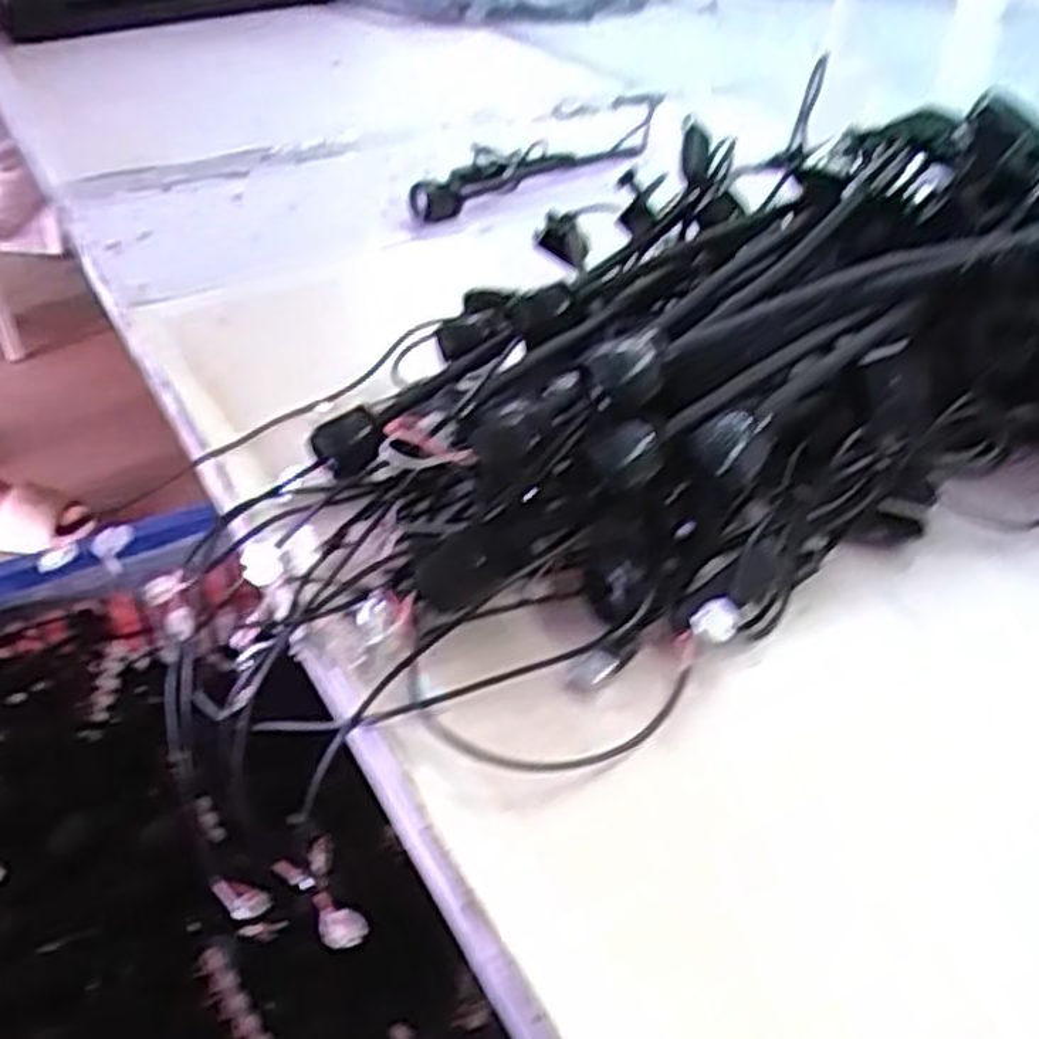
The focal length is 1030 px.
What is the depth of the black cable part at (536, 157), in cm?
82.3
